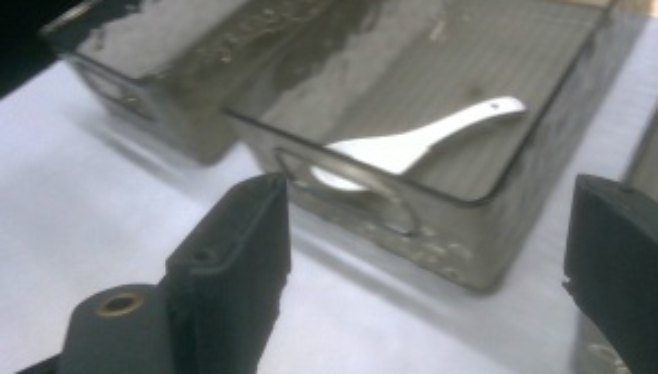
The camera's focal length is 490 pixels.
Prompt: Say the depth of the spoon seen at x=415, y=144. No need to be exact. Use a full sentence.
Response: Along the camera's viewing axis, the spoon seen at x=415, y=144 is 28 cm out.

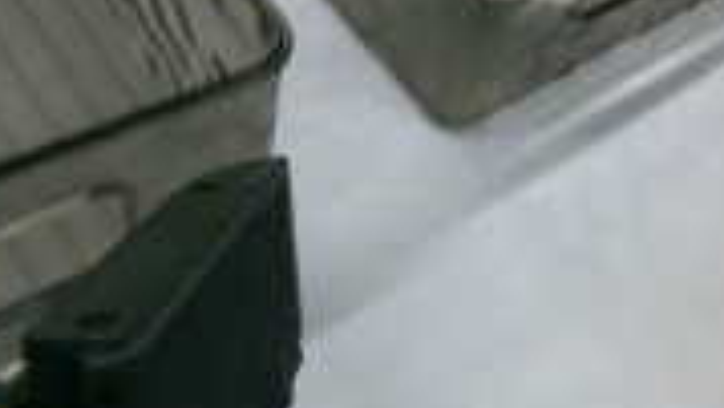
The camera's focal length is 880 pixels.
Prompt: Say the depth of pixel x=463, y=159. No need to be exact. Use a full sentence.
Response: Along the camera's viewing axis, pixel x=463, y=159 is 25 cm out.

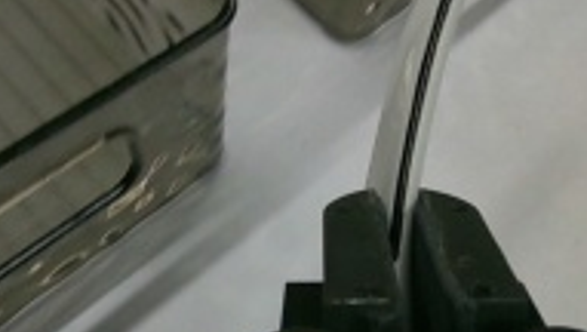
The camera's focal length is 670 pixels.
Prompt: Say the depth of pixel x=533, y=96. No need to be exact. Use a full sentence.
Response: Along the camera's viewing axis, pixel x=533, y=96 is 25 cm out.

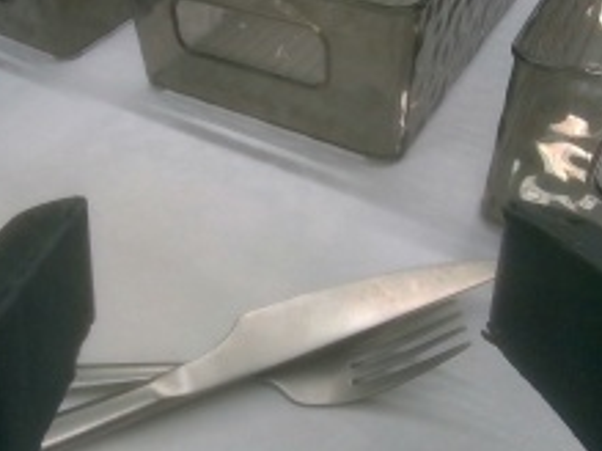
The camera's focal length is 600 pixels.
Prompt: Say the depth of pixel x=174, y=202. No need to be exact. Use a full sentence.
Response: Along the camera's viewing axis, pixel x=174, y=202 is 26 cm out.

